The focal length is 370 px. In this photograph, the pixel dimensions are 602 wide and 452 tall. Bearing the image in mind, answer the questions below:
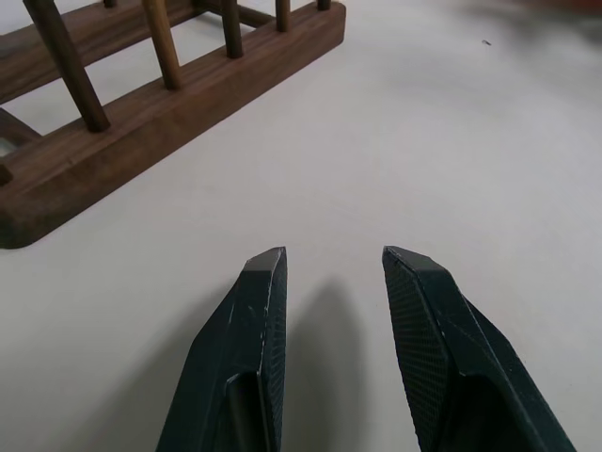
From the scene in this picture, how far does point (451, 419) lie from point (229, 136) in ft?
0.509

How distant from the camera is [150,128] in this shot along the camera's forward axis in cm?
15.4

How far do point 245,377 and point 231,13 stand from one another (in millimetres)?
165

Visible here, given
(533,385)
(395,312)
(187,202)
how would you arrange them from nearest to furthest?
(533,385) → (395,312) → (187,202)

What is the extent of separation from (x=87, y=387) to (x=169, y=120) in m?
0.108

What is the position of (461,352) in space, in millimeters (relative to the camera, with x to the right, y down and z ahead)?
(27, 21, 63)

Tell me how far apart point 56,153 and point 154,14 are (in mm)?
64

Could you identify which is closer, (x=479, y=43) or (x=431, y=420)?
(x=431, y=420)

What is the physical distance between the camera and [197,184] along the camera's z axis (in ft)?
0.529

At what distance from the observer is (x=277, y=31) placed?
206 mm

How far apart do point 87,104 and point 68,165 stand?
23 millimetres

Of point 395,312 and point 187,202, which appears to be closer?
point 395,312

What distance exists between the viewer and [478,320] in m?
0.067

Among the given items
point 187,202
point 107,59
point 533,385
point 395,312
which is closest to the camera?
point 533,385

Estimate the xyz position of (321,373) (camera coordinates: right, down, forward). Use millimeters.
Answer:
(6, 41, 103)

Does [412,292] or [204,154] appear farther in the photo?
[204,154]

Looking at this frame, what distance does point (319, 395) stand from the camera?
0.326 ft

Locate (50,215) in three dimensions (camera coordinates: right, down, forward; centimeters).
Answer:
(-9.2, -0.5, 13.5)

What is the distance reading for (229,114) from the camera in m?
0.191

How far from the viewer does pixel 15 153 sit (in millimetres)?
135

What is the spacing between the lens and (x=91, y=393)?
0.102m

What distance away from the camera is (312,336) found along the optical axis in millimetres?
111

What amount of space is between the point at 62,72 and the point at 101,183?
0.136 feet
